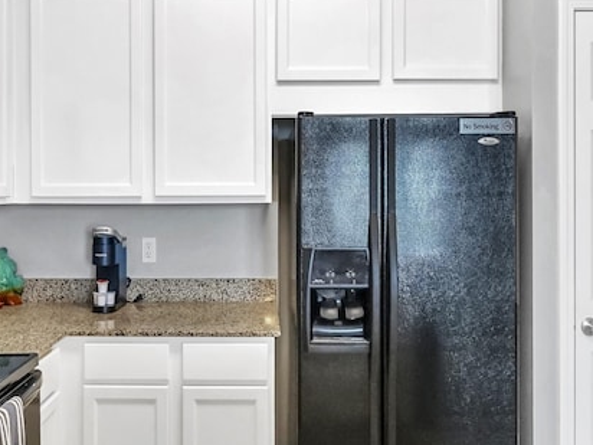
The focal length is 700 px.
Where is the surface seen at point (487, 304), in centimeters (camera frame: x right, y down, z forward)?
(64, 28, 242)

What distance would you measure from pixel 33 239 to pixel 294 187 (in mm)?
1300

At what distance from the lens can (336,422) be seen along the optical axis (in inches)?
93.8

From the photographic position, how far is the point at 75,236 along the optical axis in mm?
3021

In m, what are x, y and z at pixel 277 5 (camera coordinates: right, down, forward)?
(-0.08, -0.83, 2.71)

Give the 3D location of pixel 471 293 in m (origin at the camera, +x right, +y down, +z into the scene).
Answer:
(0.59, 0.24, 2.41)

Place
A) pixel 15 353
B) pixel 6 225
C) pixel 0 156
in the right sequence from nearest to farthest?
pixel 15 353 < pixel 0 156 < pixel 6 225

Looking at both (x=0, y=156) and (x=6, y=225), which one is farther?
(x=6, y=225)

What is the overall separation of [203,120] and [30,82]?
688 mm

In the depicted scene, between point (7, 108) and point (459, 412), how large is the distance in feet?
6.48

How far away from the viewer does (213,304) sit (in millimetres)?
2984

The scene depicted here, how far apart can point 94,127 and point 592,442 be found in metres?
2.14

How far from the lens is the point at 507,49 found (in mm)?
2706

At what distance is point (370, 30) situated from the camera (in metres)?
2.71

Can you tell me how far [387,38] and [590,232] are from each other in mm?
1019

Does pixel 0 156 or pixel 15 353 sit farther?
pixel 0 156

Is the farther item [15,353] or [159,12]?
[159,12]

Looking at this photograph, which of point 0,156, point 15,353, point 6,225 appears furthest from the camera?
point 6,225

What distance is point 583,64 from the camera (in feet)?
8.22

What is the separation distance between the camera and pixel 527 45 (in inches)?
99.8

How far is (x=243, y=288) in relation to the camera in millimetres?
3042

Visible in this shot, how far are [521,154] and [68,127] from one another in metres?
1.71

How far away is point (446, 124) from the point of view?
7.92 ft
